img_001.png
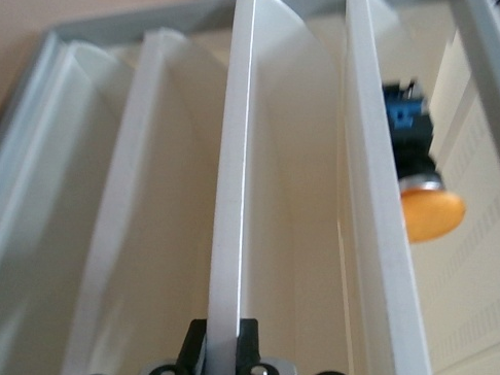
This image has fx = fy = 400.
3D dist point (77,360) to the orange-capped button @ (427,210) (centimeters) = 15
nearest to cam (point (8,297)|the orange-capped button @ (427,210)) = orange-capped button @ (427,210)
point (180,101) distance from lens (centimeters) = 27
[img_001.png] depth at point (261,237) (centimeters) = 20
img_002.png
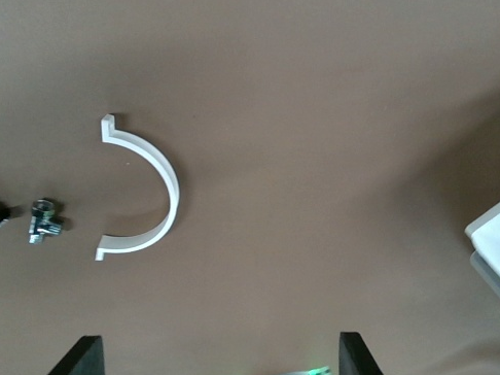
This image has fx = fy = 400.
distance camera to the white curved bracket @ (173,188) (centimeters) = 46
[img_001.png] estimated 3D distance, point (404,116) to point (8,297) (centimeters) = 22
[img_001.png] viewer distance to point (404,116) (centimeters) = 19
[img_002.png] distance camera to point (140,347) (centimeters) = 61
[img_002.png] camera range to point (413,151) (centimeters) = 47
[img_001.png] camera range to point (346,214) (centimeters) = 20
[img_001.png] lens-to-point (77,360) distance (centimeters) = 16
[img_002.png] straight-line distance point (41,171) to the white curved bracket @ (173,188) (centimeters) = 16
